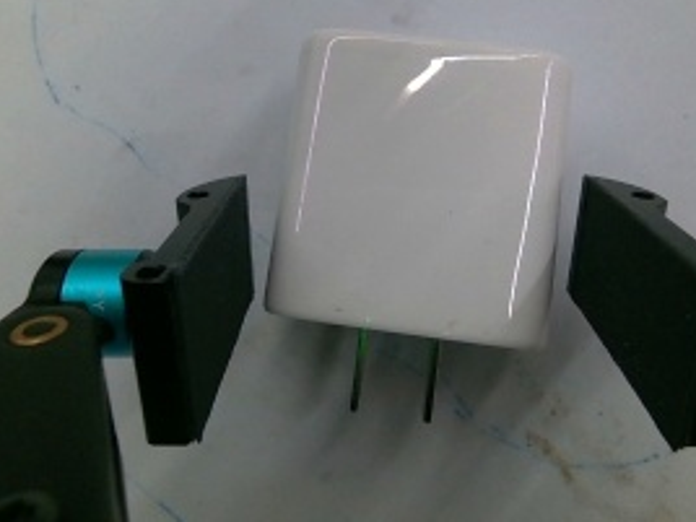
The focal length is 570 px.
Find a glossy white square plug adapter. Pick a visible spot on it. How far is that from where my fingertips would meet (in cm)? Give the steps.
Where the fingertips would meet: at (411, 247), depth ≈ 11.4 cm
Glossy white square plug adapter: at (414, 248), depth ≈ 9.4 cm
Forward = object depth - fingertip depth = 9.4 - 11.4 = -2.0 cm
Right of the fingertips ≈ -0.1 cm
Down from the fingertips ≈ -0.1 cm
Straight-line distance = sqrt(forward^2 + right^2 + down^2) = sqrt((-2.0)^2 + (-0.1)^2 + (-0.1)^2) = 2.0 cm
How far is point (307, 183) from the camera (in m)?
0.096
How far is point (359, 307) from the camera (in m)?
0.093
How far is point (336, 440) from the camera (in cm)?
11.2
